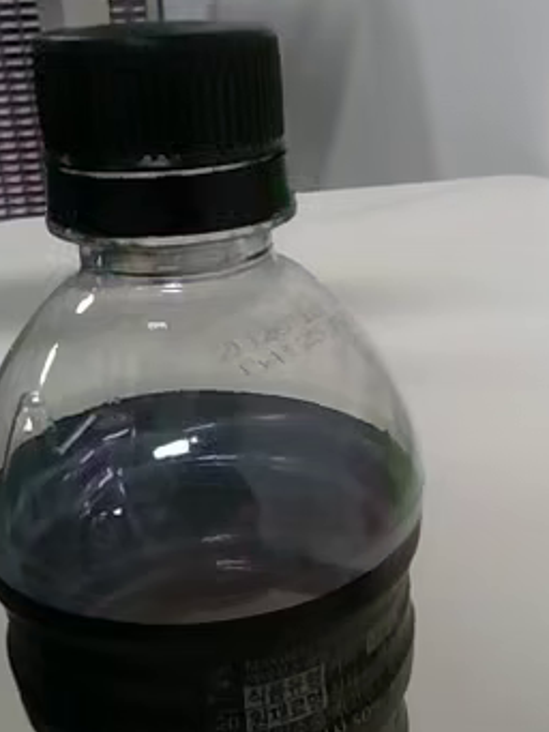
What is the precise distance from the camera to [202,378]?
0.350ft

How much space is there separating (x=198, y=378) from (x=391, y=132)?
4.366ft

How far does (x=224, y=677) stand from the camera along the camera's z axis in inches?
4.19

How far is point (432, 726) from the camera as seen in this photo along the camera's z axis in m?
0.234

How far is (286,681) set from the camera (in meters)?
0.110

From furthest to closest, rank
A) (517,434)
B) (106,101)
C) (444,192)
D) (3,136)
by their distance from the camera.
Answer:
1. (3,136)
2. (444,192)
3. (517,434)
4. (106,101)

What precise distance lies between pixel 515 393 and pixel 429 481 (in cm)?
10.6

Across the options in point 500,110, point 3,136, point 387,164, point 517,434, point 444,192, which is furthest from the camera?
point 3,136

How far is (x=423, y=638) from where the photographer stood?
26.9 cm

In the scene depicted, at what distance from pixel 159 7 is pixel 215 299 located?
331.6 centimetres

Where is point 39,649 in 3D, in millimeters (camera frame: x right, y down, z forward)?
(-33, 39, 112)

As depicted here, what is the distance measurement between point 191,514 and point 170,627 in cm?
1.5

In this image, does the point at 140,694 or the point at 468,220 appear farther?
the point at 468,220

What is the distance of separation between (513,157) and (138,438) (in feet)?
3.321

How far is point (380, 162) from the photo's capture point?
1433 millimetres

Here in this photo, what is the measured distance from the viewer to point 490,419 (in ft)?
1.368

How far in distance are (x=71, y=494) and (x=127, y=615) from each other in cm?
1.7

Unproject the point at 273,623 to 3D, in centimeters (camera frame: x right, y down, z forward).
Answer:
(0.0, 3.3, 10.5)

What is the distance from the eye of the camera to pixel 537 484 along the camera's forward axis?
35.8 centimetres

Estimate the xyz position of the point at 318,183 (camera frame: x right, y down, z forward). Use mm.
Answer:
(88, -358, 1751)

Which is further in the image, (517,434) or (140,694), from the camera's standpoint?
(517,434)

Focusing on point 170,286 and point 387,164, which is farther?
point 387,164

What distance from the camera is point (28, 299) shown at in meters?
0.611
